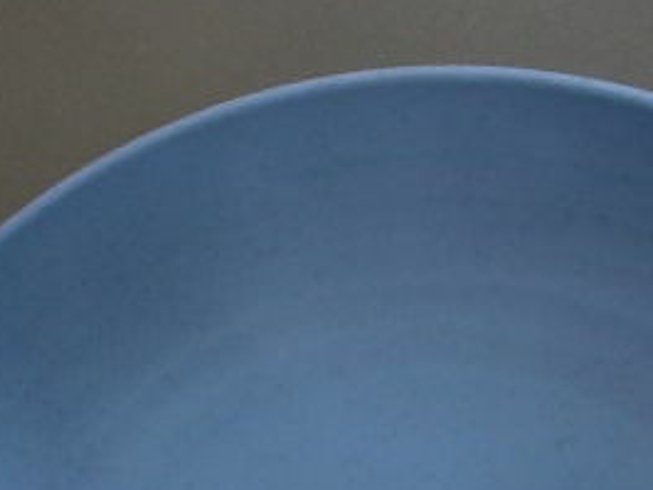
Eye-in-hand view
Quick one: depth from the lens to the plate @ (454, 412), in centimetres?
Somewhere near 20.0 cm.
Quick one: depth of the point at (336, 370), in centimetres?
Somewhere near 20.5 cm.
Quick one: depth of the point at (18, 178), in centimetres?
Somewhere near 23.4 cm.
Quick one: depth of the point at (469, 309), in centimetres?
Somewhere near 20.1 cm.
